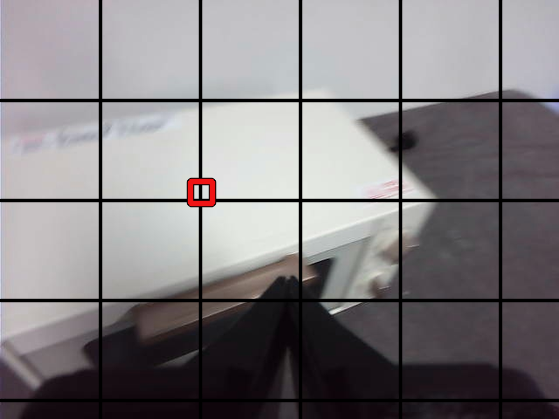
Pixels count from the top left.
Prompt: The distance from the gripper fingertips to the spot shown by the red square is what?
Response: Something like 24.0 centimetres.

